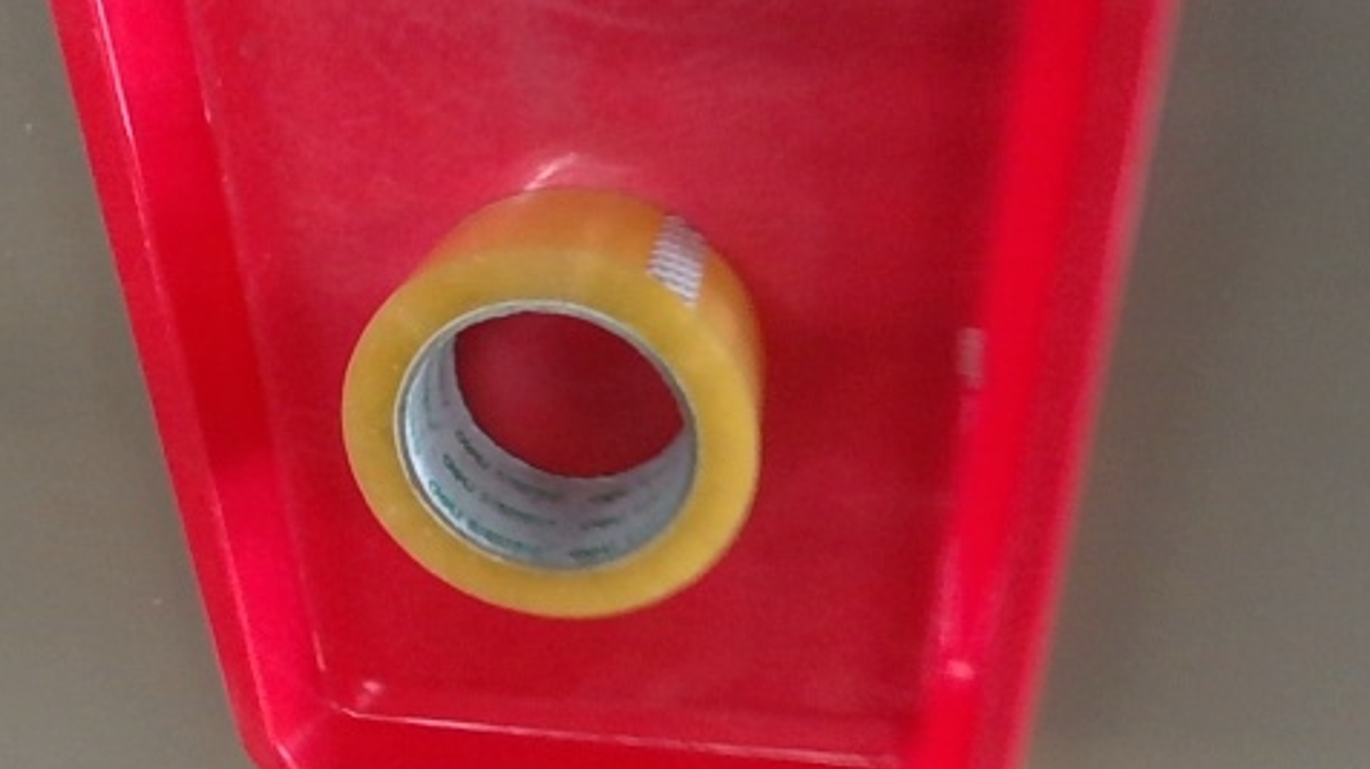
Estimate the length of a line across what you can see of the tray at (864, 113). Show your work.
Real span ≈ 26.5 cm
Edge pixels: (130, 316), (1112, 316)
Span in the image = 1112 − 130 = 982 px
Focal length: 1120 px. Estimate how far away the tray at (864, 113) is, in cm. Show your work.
Distance = focal length × real span ÷ span in the image = 1120 × 26.5 ÷ 982 = 30.2 cm
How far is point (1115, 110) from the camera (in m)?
0.251
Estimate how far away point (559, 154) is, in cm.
30.7
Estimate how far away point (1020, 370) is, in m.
0.297
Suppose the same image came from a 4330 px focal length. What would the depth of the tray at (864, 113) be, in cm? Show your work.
Distance = focal length × real span ÷ span in the image = 4330 × 26.5 ÷ 982 = 116.8 cm
